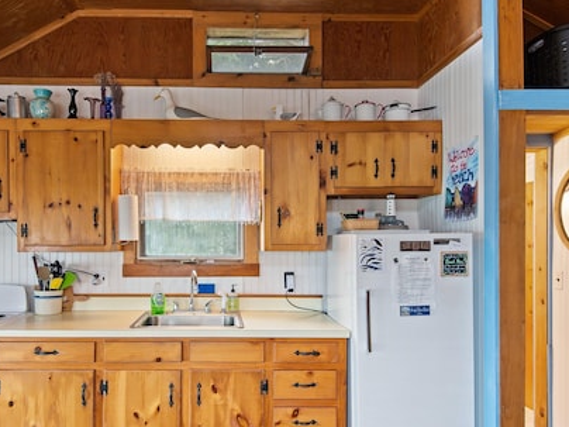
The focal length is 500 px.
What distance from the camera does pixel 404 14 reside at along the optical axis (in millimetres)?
3496

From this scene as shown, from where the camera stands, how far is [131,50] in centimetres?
336

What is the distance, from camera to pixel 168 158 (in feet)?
10.9

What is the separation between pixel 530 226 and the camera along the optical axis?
4.07 meters

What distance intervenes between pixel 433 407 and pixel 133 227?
206cm

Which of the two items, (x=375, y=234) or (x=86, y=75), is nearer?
(x=375, y=234)

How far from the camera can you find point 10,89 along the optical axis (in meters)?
3.30

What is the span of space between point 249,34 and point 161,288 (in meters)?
1.79

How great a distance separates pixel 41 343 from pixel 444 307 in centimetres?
218

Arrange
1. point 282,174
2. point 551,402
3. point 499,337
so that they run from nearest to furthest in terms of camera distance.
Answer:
point 499,337 < point 282,174 < point 551,402

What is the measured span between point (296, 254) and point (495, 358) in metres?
1.39

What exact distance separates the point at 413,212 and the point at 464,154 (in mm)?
740

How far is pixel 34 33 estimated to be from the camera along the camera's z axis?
10.7 ft

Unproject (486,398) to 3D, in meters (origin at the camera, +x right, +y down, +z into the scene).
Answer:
(1.03, 0.95, 2.59)

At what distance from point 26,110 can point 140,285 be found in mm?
1346

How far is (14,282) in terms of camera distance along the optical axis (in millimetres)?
3261

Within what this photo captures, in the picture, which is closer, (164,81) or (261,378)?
(261,378)

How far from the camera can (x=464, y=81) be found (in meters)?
2.88

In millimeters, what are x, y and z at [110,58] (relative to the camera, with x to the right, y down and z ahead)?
(-1179, -1046, 3344)

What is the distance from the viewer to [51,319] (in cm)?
298

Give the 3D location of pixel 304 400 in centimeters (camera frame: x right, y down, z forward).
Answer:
(11, 102, 268)

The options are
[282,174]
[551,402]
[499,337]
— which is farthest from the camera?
[551,402]

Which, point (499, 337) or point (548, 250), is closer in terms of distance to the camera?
point (499, 337)
